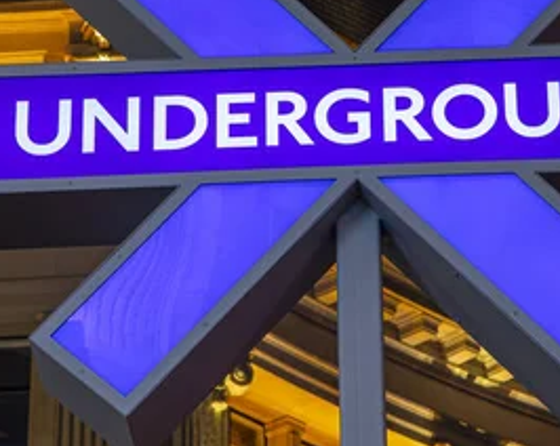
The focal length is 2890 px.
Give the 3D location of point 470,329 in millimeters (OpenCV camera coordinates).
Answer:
(834, 466, 12649)

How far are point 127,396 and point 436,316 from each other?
34.5 m

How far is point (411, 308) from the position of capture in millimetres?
46055

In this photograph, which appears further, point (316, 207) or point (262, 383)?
point (262, 383)

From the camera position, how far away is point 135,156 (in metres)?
12.6

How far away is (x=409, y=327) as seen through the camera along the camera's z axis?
152ft

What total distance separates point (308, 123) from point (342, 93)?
0.68ft

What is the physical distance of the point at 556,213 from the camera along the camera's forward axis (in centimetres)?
1232

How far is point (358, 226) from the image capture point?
40.9 feet

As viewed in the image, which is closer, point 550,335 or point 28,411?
point 550,335

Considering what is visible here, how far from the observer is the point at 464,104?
12.6m

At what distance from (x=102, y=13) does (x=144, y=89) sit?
0.97 meters

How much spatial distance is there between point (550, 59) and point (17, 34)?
97.9ft

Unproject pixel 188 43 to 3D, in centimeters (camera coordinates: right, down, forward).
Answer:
(-41, -81, 1299)

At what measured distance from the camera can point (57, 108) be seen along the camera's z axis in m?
12.7

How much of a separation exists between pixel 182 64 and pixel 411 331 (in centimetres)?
3382

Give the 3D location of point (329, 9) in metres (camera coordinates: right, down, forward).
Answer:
(0.87, -3.77, 50.88)

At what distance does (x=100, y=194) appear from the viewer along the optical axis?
1250 centimetres

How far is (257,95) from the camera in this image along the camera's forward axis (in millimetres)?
12651

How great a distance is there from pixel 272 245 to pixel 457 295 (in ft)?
2.69
